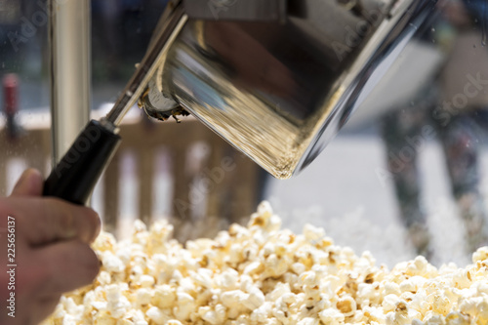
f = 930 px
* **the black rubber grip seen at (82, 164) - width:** 26 millimeters
